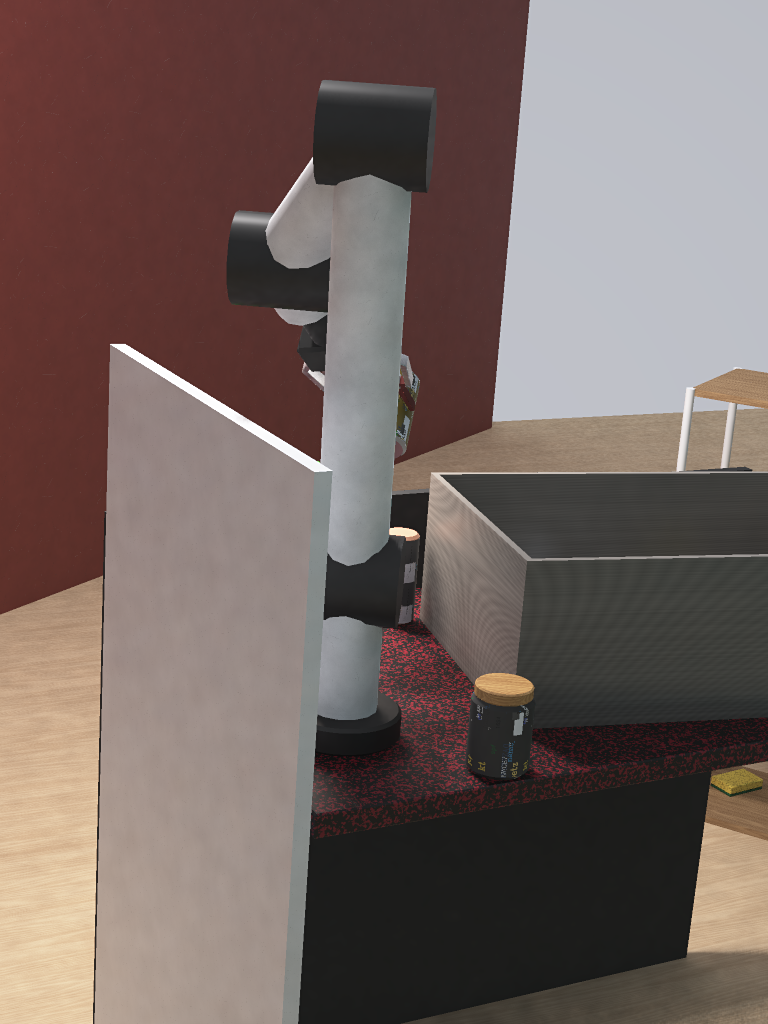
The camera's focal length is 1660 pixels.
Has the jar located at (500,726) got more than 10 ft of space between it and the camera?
no
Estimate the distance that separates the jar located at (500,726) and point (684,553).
2.3 ft
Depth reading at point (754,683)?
7.0 ft
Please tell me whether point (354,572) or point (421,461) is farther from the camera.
point (421,461)
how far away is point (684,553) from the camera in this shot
8.2 ft
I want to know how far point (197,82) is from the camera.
16.2 ft
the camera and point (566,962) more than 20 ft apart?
no
